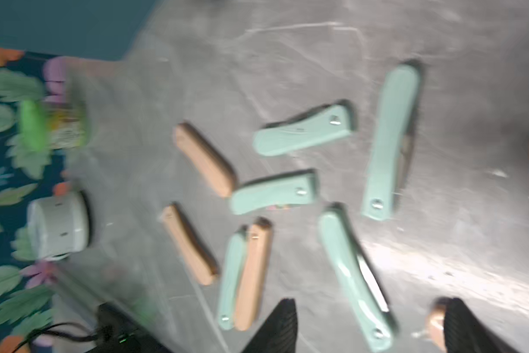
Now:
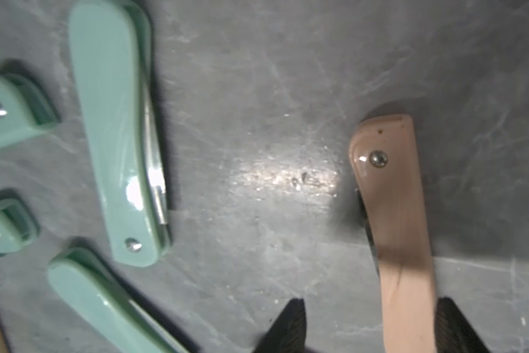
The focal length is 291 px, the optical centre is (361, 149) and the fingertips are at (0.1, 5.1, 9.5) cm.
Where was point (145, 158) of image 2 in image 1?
[399, 151]
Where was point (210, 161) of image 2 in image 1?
[434, 157]
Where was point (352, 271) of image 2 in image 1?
[523, 248]
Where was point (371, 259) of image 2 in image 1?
out of view
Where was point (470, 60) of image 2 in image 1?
out of view
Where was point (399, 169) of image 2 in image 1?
out of view
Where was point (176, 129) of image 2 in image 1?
[418, 137]
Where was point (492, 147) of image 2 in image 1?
out of view
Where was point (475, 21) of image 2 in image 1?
out of view
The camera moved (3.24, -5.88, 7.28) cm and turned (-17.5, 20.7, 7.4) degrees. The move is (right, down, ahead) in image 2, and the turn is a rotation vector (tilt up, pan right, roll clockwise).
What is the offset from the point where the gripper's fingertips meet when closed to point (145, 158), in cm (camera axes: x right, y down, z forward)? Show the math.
Match in image 1: (399, 151)
Lens distortion: small
Without the rotation = (399, 151) rotated by (17.5, -20.7, -7.4) degrees = (285, 60)
Disparity in x = 285 - 145 = 140 px
Pixels from centre = 285 - 361 = -76 px
Depth = (focal length * move right - pixels from centre * move ahead) / disparity = (291 * 3.24 - (-76) * 7.28) / 140 = (942.84 - (-553.28)) / 140 = 1496.12 / 140 = 10.7 cm
Right of the camera = (x - centre x) * depth / focal length = (145 - 361) * 10.7 / 291 = -7.9 cm
Down from the camera = (y - centre y) * depth / focal length = (158 - 149) * 10.7 / 291 = 0.3 cm
From the fingertips = (right, down, depth) - fingertips = (-7.9, 0.3, 10.7) - (0.1, 5.1, 9.5) = (-8.0, -4.8, 1.2) cm
Between the fingers? no
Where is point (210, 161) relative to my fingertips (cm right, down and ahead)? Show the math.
Match in image 1: (434, 157)
Lens distortion: small
Without the rotation = (434, 157) rotated by (17.5, -20.7, -7.4) degrees = (322, 63)
Disparity in x = 322 - 210 = 112 px
Pixels from centre = 322 - 361 = -39 px
Depth = (focal length * move right - pixels from centre * move ahead) / disparity = (291 * 3.24 - (-39) * 7.28) / 112 = (942.84 - (-283.92)) / 112 = 1226.76 / 112 = 11.0 cm
Right of the camera = (x - centre x) * depth / focal length = (210 - 361) * 11.0 / 291 = -5.7 cm
Down from the camera = (y - centre y) * depth / focal length = (161 - 149) * 11.0 / 291 = 0.5 cm
From the fingertips = (right, down, depth) - fingertips = (-5.7, 0.5, 11.0) - (0.1, 5.1, 9.5) = (-5.8, -4.6, 1.5) cm
Between the fingers? no
